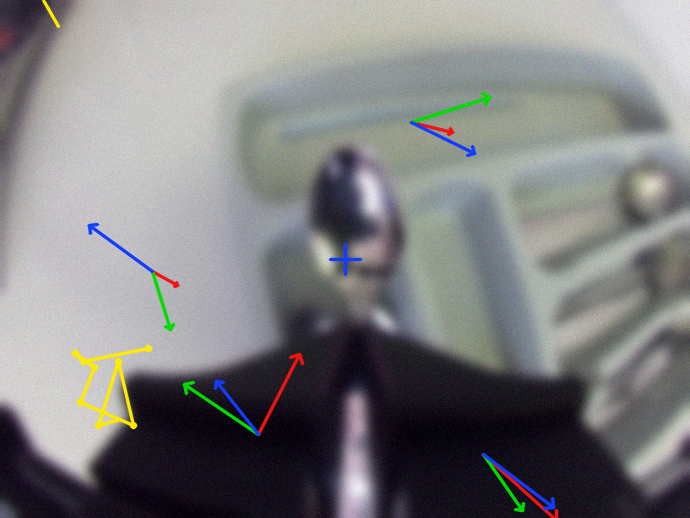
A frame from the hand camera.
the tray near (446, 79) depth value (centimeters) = 18
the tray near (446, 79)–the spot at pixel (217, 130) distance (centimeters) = 15
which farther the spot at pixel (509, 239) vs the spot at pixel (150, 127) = spot at pixel (150, 127)
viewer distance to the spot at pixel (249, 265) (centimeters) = 14
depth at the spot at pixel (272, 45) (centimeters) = 20
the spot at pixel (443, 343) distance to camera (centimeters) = 13
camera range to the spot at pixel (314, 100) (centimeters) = 17
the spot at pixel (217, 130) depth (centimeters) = 19
